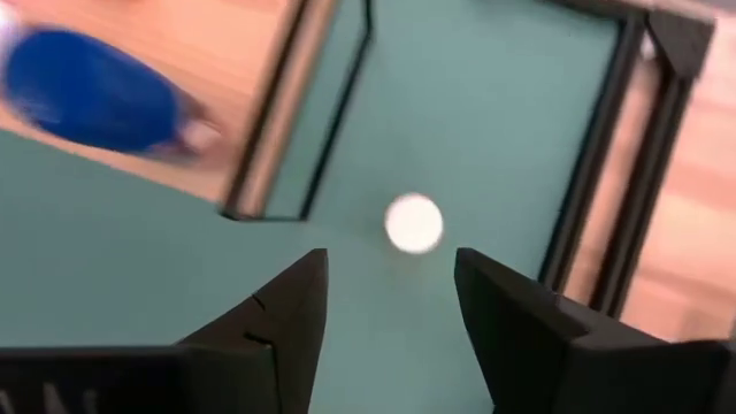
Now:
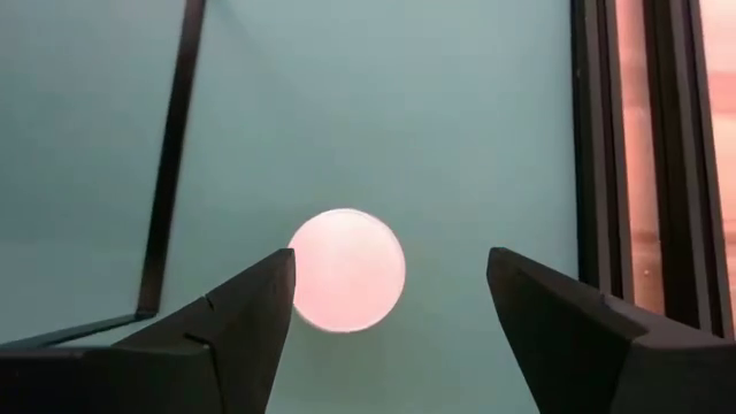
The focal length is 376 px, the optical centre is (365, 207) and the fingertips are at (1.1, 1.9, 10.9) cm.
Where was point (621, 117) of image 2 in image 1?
[601, 179]
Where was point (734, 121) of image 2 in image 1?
[677, 201]
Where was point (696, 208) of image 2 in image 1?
[624, 253]
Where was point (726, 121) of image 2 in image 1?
[672, 200]
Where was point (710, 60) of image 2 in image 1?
[678, 148]
